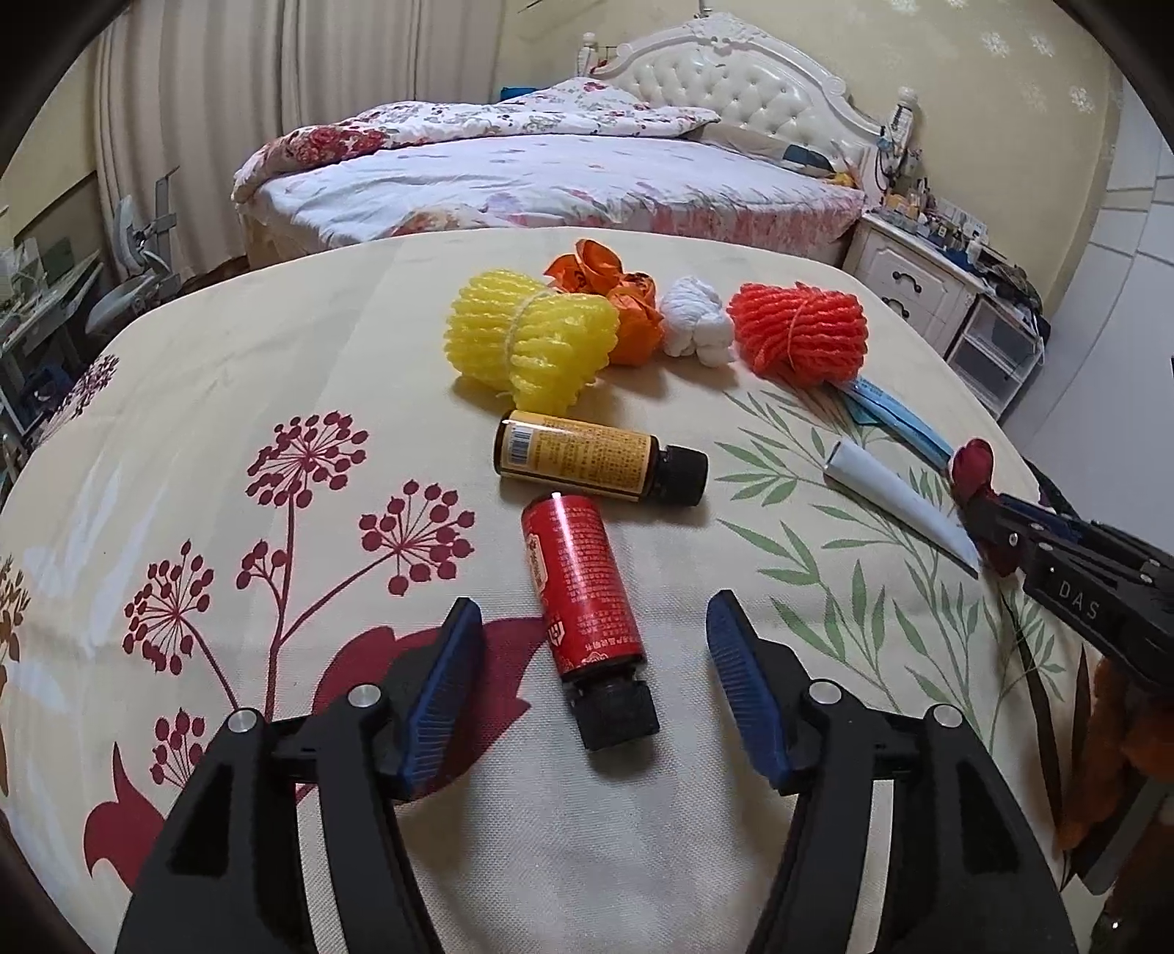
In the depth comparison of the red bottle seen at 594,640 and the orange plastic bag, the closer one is the red bottle.
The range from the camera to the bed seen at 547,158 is 65.4 cm.
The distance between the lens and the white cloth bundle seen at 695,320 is 19.5 cm.
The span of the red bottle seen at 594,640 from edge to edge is 2.2 cm.
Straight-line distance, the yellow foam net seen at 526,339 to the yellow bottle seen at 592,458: 5.1 cm.
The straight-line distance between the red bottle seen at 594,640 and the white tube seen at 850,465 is 13.2 cm.
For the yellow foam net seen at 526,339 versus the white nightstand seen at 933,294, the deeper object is the white nightstand.
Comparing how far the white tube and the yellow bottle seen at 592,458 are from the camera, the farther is the white tube.
